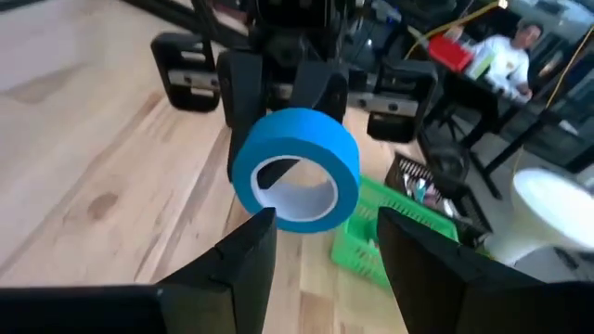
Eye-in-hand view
How much up or down, in end-effector terms, separates the jaws' aim from the black basket at (x=473, y=228)?
Answer:
6.9 inches down
How much up or down, in end-effector terms, separates the jaws' aim from the green basket at (x=355, y=254)?
Answer:
5.4 inches down
How much up or down, in end-effector terms, separates the jaws' aim from the blue tape roll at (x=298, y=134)?
Answer:
1.0 inches up
What is the depth gap between the gripper fingertips and the green basket at (x=355, y=254), along the approach direction only?
Answer:
6.4 inches
Tell me the sideways offset of the green basket at (x=355, y=254) relative to the end effector.
Answer:
1.7 inches right
If you want to line up with the black basket at (x=473, y=228), is it a left or a right move?
Answer:
Right
Which way should I jog the tool to line it up with the blue tape roll, left or right?
Answer:
Left
